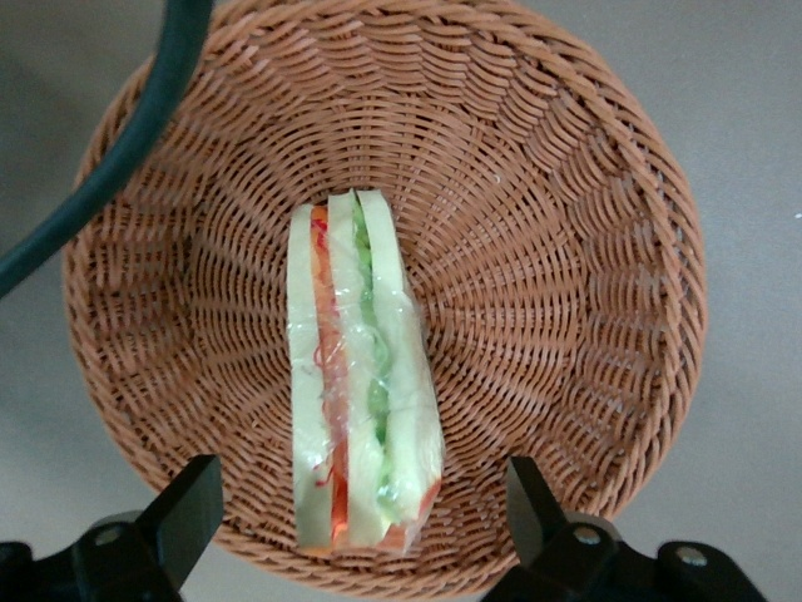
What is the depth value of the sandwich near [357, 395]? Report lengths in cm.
17.8 cm
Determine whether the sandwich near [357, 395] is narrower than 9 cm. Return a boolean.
true
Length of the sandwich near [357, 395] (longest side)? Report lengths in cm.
14.7 cm
